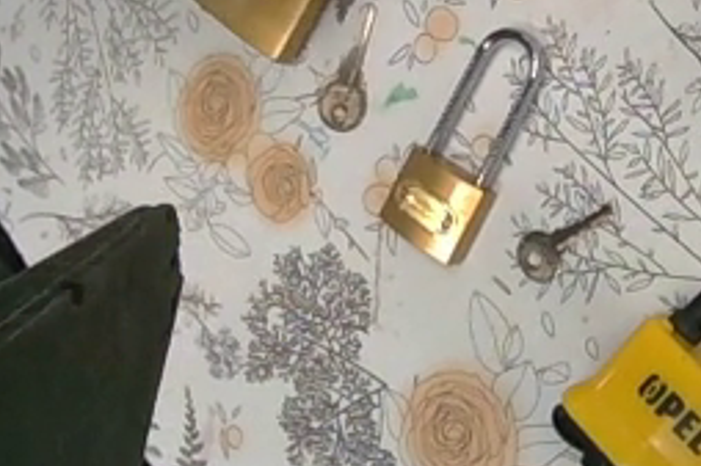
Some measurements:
A ruler laid along the brass padlock seen at column 440, row 202 would read about 7.3 cm.
Of the brass padlock seen at column 440, row 202 and the yellow lock seen at column 669, row 428, the one sitting further away is the brass padlock.
